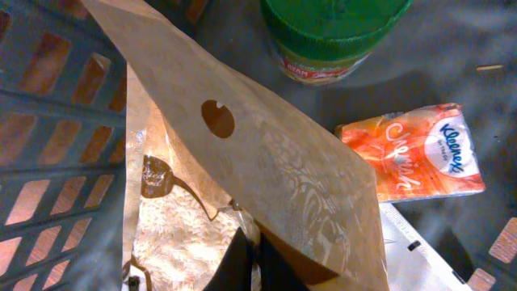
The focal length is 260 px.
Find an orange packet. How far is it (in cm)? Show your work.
Location: (415, 145)
Edges: (401, 115), (418, 198)
Apparent span = √((418 − 401)² + (198 − 115)²) = 85 px
Actual span ≈ 4.9 cm
Depth = focal length × actual span ÷ apparent span = 260 × 4.9 ÷ 85 = 15.0 cm
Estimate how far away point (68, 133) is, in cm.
13.3
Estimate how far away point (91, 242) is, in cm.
19.9
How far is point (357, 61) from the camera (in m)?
0.13
